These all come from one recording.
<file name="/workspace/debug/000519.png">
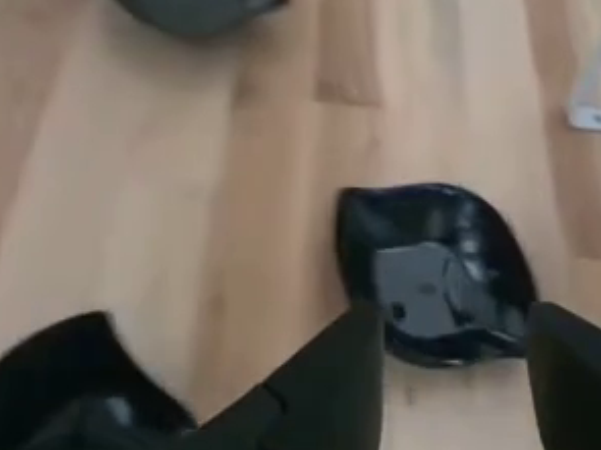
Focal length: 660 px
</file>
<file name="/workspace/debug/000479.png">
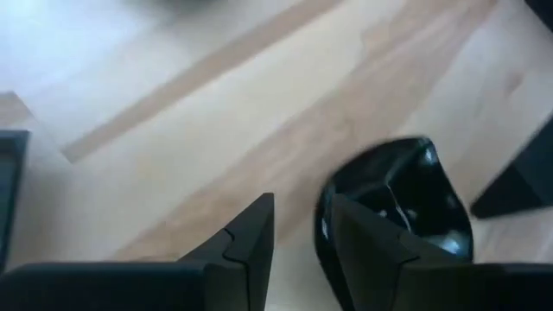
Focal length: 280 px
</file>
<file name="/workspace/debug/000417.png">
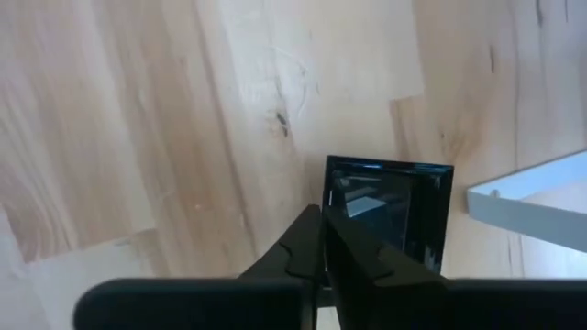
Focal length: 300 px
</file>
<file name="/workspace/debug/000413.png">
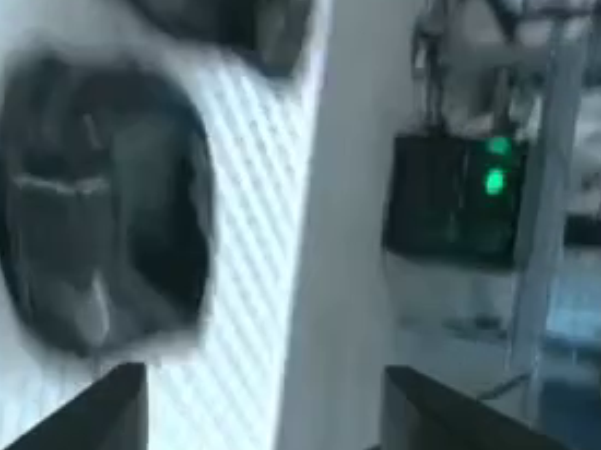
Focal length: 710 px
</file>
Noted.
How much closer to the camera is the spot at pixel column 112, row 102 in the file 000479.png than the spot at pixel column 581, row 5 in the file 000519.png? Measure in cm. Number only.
28.1
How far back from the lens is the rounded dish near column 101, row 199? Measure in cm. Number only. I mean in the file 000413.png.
21.7
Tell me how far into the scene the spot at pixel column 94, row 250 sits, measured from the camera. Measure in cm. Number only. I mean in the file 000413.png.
21.7
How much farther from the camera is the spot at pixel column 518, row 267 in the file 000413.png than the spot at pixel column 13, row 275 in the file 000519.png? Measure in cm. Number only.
228.6
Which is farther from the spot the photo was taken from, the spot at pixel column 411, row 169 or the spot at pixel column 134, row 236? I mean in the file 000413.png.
spot at pixel column 411, row 169
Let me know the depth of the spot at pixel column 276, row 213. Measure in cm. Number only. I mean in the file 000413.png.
32.4
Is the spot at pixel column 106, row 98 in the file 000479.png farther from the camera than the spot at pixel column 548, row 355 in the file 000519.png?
Yes
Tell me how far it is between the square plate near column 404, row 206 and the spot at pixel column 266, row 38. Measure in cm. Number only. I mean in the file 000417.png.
9.0
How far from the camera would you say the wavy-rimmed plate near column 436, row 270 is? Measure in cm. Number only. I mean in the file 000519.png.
28.8
